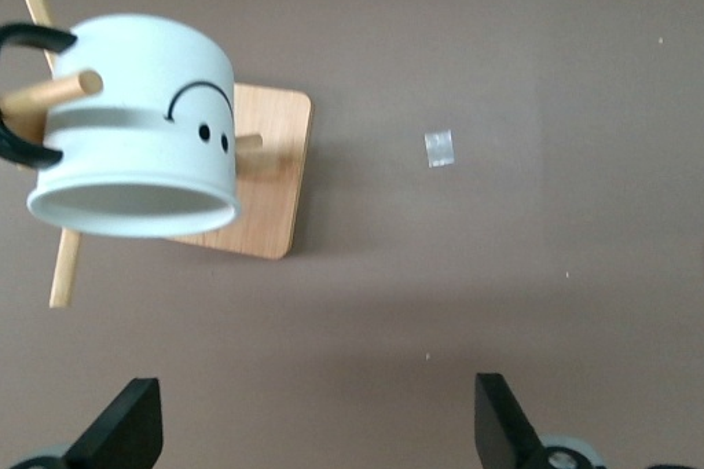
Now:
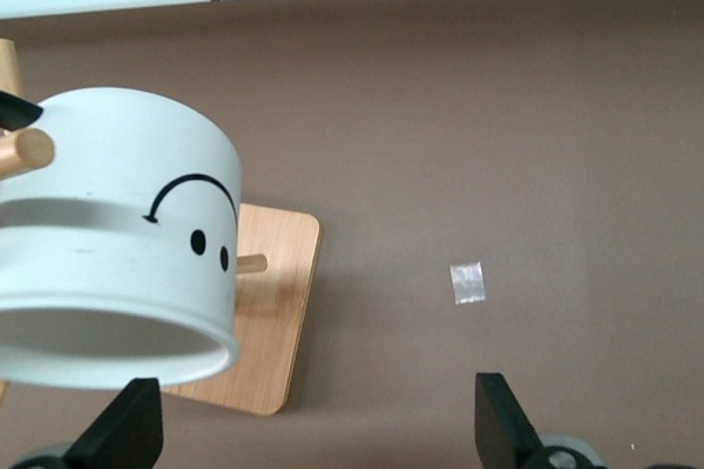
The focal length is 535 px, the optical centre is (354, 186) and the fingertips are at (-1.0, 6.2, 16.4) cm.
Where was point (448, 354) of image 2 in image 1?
[423, 207]
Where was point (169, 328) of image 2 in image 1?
[190, 194]
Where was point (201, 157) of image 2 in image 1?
[201, 67]
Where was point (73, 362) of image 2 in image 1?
[127, 218]
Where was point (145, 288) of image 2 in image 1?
[170, 167]
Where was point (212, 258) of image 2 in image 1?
[216, 143]
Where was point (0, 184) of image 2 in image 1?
[66, 103]
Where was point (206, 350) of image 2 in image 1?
[218, 208]
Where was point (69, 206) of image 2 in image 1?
[111, 113]
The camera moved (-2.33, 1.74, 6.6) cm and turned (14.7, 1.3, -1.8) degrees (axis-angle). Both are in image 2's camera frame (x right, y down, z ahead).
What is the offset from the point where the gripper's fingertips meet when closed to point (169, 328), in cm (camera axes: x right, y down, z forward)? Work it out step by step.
Same point in image 1: (190, 194)
Lens distortion: small
Corrected for the turn = (190, 194) rotated by (-14.7, -1.3, 1.8) degrees = (168, 330)
Shift in y = 330 - 328 = 2 px, too small to triangulate
Depth by eye: about 21.3 cm
Right of the camera = (x - centre x) * depth / focal length = (169 - 354) * 21.3 / 535 = -7.4 cm
Down from the camera = (y - centre y) * depth / focal length = (328 - 186) * 21.3 / 535 = 5.7 cm
From the fingertips = (right, down, depth) - fingertips = (-7.4, 5.7, 21.3) - (-1.0, 6.2, 16.4) = (-6.4, -0.5, 4.9) cm
Between the fingers? no
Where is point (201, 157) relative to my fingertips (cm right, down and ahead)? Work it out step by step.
Same point in image 1: (201, 67)
Lens distortion: small
Corrected for the turn = (201, 67) rotated by (-14.7, -1.3, 1.8) degrees = (193, 201)
Shift in y = 201 - 157 = 44 px
Pixels from centre = 201 - 186 = 15 px
Depth = (focal length * move down - pixels from centre * move ahead) / shift = (535 * 1.74 - 15 * 6.6) / 44 = (930.9 - 99) / 44 = 831.9 / 44 = 18.9 cm
Right of the camera = (x - centre x) * depth / focal length = (201 - 354) * 18.9 / 535 = -5.4 cm
Down from the camera = (y - centre y) * depth / focal length = (157 - 186) * 18.9 / 535 = -1.0 cm
From the fingertips = (right, down, depth) - fingertips = (-5.4, -1.0, 18.9) - (-1.0, 6.2, 16.4) = (-4.4, -7.2, 2.5) cm
Between the fingers? no
